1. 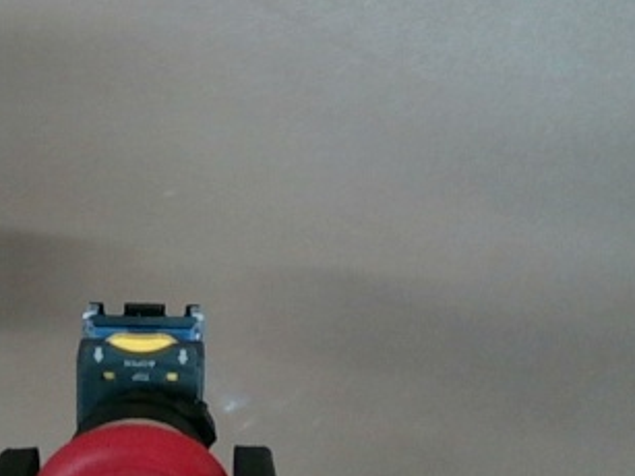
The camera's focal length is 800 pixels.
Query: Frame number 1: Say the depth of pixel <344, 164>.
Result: Approx. 0.299 metres.
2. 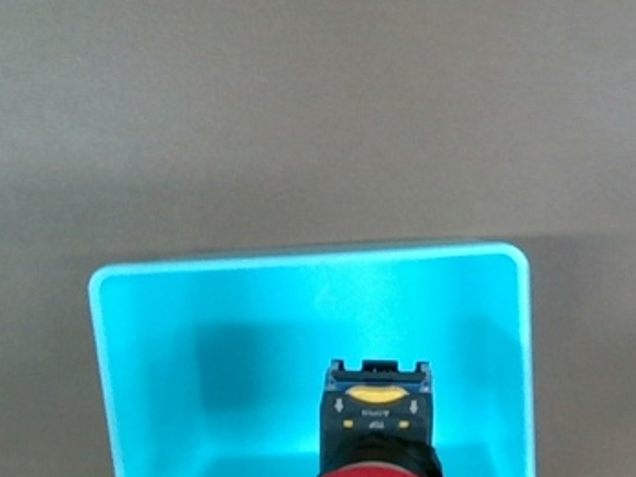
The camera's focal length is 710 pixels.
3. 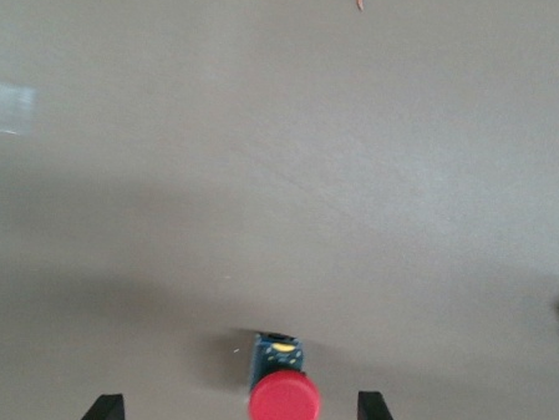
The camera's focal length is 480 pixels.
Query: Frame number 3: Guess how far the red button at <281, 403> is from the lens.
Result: Approx. 0.247 metres.
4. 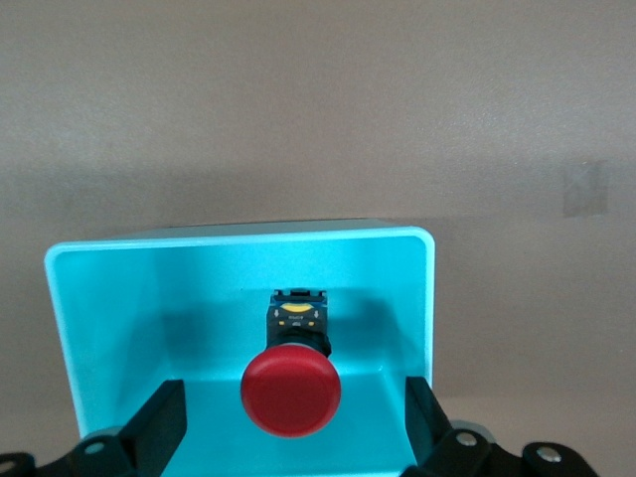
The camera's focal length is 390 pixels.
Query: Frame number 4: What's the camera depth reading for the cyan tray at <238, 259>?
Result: Approx. 0.209 metres.
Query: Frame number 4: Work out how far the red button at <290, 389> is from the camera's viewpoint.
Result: Approx. 0.140 metres.
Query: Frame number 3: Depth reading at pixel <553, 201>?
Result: Approx. 0.337 metres.
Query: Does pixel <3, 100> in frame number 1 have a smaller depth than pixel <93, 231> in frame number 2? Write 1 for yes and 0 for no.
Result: 1
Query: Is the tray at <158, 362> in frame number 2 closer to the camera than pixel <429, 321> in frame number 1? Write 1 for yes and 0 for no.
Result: 1
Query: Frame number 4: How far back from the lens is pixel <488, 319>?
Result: Approx. 0.221 metres.
